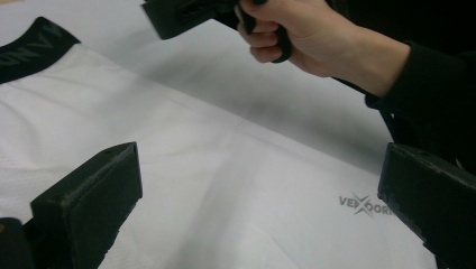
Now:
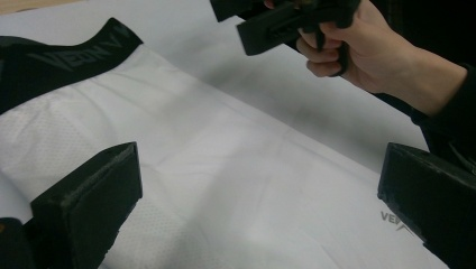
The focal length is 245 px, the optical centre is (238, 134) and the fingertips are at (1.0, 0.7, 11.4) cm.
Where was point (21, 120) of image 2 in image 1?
out of view
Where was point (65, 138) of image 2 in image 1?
out of view
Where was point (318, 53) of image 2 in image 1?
[257, 37]
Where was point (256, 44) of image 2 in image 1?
[168, 26]
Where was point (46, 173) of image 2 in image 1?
out of view
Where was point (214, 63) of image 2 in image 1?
[160, 58]
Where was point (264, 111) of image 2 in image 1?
[215, 104]
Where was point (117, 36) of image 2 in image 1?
[46, 36]
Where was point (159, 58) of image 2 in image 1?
[100, 58]
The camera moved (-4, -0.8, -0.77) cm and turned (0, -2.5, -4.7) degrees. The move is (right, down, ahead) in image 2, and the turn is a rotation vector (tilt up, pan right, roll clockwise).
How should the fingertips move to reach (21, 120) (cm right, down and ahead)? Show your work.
Same point in image 1: out of view, so can't triangulate
Depth by eye ≈ 14.4 cm
Right of the camera = (x − centre x) × depth ÷ focal length = (21 − 238) × 14.4 ÷ 245 = -12.8 cm
Down from the camera = (y − centre y) × depth ÷ focal length = (120 − 134) × 14.4 ÷ 245 = -0.8 cm
Offset = (right, down, depth) − fingertips = (-12.8, -0.8, 14.4) − (1.0, 0.7, 11.4) = (-13.8, -1.5, 3.0) cm
Between the fingers? no
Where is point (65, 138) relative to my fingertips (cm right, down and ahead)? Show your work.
Same point in image 1: out of view, so can't triangulate
Depth by eye ≈ 15.6 cm
Right of the camera = (x − centre x) × depth ÷ focal length = (65 − 238) × 15.6 ÷ 245 = -11.0 cm
Down from the camera = (y − centre y) × depth ÷ focal length = (138 − 134) × 15.6 ÷ 245 = 0.3 cm
Offset = (right, down, depth) − fingertips = (-11.0, 0.3, 15.6) − (1.0, 0.7, 11.4) = (-12.0, -0.4, 4.2) cm
Between the fingers? no
